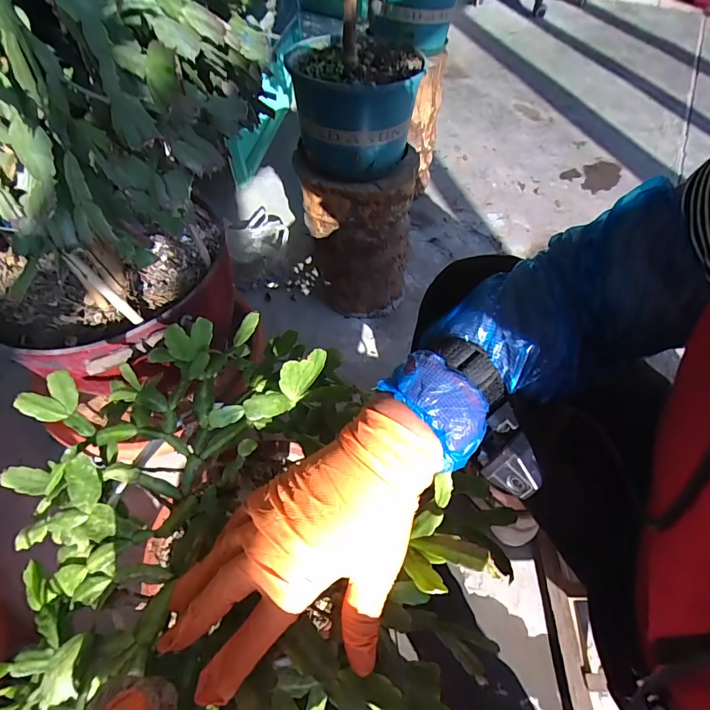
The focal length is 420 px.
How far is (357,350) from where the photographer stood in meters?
0.864

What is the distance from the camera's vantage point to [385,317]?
0.904m

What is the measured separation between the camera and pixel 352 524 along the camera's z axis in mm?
244

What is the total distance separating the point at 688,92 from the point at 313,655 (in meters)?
2.175

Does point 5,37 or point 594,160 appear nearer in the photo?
point 5,37

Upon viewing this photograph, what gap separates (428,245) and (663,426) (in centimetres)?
86.3

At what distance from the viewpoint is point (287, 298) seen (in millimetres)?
938

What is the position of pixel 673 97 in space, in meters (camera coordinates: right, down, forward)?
(1.187, -0.958, 1.553)

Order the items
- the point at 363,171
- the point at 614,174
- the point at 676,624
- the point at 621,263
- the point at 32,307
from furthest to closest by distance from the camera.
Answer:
the point at 614,174, the point at 363,171, the point at 32,307, the point at 621,263, the point at 676,624

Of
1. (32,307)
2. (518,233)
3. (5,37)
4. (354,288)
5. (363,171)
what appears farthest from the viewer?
(518,233)

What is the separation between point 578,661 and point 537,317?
51.5 cm

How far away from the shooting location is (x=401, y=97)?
2.034ft

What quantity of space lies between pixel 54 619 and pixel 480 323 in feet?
1.144

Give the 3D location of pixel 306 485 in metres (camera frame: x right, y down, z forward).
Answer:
(-0.030, 0.081, 0.260)

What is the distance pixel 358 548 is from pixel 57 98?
0.403 m

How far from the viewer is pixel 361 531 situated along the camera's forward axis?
0.246 metres

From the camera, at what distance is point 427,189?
3.892ft

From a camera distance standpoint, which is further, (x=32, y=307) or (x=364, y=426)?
(x=32, y=307)

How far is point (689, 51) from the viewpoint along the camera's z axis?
1.854m

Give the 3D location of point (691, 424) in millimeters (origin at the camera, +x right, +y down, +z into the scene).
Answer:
(190, 39, 235)

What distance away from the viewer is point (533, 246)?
41.24 inches

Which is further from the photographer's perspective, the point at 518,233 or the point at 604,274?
the point at 518,233

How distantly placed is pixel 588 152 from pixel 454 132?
435mm
